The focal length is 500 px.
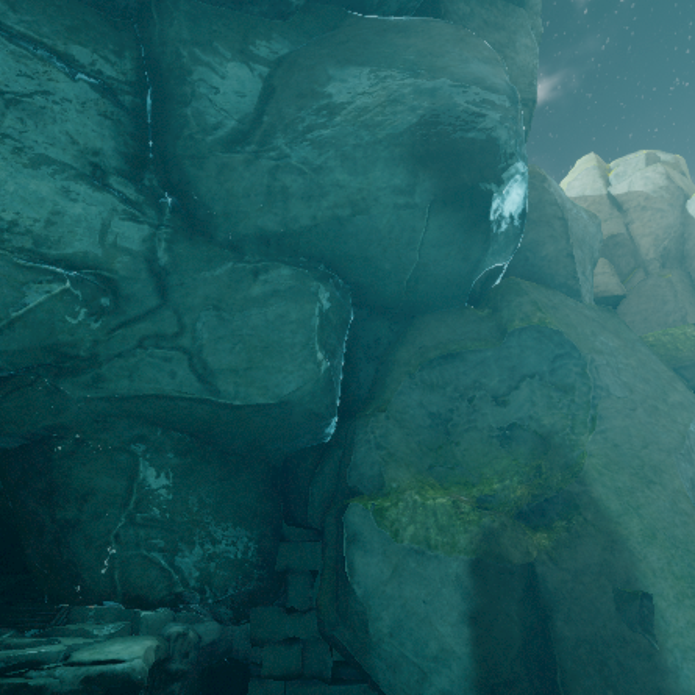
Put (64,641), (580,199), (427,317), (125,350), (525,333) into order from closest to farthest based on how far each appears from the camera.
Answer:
(125,350), (525,333), (427,317), (64,641), (580,199)

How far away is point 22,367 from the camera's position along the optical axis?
5.01m

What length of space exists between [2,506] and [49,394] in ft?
97.1

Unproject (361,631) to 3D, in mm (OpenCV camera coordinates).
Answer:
(120, 2610, 4559)

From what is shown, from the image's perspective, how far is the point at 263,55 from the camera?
613 centimetres

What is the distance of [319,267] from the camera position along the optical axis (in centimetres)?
623

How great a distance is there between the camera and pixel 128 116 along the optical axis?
19.3 ft

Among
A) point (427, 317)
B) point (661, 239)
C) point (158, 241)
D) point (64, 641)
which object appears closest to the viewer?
point (158, 241)

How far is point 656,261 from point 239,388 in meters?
26.8

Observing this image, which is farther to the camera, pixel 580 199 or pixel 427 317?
pixel 580 199

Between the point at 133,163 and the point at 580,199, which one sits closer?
the point at 133,163

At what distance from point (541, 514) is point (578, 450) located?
3.00 feet

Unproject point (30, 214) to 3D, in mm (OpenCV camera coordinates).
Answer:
(-3178, -1324, 4895)

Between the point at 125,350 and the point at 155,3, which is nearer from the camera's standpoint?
the point at 125,350

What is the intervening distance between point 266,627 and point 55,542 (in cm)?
306

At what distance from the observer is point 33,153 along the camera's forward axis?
16.5 feet

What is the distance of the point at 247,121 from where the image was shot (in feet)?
19.2

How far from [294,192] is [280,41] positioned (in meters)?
2.21

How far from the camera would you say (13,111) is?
16.4 feet

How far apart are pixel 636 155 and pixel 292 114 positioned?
99.2 ft

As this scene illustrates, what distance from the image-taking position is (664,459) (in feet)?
17.4

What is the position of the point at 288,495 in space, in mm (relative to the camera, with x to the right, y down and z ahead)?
(-904, 2231, 7441)

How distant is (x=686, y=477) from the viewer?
5257 mm
